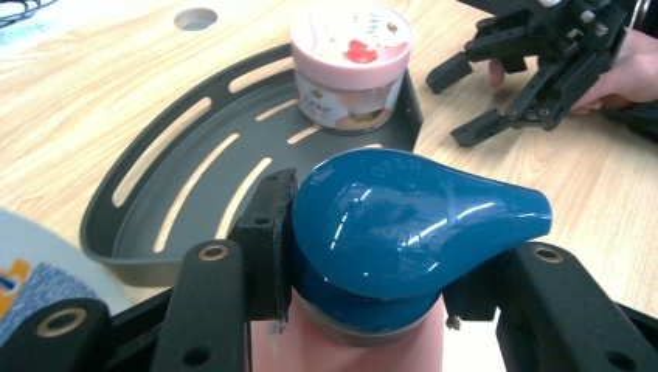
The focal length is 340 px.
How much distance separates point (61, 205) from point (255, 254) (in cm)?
25.0

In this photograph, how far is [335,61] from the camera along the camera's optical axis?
23.8cm

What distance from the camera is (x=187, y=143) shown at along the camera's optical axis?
0.281m

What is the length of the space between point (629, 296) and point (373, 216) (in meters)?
0.254

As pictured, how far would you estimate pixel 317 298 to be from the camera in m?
0.079

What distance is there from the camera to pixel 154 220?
0.242m

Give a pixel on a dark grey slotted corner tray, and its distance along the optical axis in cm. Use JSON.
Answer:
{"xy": [148, 192], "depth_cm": 25.3}

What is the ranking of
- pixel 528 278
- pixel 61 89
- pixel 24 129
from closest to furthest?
1. pixel 528 278
2. pixel 24 129
3. pixel 61 89

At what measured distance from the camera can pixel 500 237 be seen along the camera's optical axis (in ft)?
0.243

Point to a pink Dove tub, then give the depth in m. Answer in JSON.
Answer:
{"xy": [351, 59], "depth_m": 0.240}

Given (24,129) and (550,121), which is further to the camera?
(24,129)

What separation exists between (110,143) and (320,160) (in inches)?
6.99

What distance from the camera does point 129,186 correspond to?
0.806ft

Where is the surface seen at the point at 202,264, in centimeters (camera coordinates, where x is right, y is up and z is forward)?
(-2.6, -1.6, 6.8)

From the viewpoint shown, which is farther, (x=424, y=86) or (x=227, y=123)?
(x=424, y=86)

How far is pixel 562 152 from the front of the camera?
29.4cm

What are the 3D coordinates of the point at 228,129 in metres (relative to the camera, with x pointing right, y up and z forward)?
(-0.087, 0.050, 0.293)

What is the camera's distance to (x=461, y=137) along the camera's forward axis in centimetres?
27.7

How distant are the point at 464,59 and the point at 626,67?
115 mm
